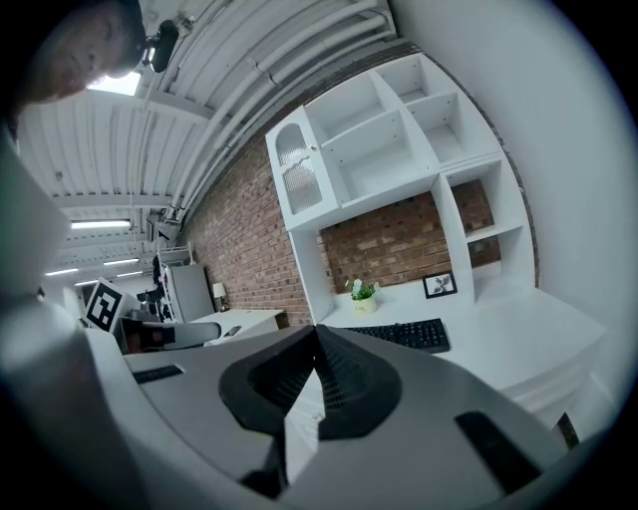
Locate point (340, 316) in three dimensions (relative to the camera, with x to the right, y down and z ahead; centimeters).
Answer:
(11.1, 34.2, 75.3)

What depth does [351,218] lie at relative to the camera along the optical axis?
898mm

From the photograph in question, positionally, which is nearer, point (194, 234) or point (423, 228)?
point (423, 228)

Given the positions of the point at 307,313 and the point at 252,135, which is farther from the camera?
the point at 252,135

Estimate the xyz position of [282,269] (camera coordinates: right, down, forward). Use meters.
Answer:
(-0.303, 0.149, 1.218)

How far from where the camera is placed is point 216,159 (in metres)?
1.45

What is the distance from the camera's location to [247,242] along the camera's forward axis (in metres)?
1.44

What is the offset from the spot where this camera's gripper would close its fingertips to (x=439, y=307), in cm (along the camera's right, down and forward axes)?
(50.0, 17.8, 39.8)

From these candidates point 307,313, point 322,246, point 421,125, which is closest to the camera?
point 421,125

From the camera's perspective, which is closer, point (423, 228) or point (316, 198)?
point (316, 198)

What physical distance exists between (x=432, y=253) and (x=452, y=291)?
22.2cm

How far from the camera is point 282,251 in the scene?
120.3 centimetres

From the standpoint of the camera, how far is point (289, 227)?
731 mm

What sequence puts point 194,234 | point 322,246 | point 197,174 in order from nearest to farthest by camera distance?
point 322,246, point 197,174, point 194,234

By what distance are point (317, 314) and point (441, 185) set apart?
796mm

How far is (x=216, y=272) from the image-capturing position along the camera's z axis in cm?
188.9

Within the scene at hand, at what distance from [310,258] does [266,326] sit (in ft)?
2.17

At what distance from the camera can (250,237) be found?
1.41 m

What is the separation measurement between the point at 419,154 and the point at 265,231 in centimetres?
121.4

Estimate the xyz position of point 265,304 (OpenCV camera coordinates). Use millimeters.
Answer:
(-521, 514, 1374)

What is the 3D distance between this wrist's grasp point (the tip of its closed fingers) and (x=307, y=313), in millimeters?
1111

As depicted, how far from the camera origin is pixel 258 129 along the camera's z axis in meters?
1.29

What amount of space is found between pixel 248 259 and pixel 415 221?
1452 millimetres

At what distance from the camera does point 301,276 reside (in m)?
0.74

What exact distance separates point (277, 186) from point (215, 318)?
149.3 cm

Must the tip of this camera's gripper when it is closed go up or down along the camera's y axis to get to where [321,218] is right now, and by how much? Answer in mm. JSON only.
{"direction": "up", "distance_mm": 207}

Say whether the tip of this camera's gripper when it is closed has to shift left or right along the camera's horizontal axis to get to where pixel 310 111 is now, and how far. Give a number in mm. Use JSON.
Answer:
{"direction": "left", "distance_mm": 42}
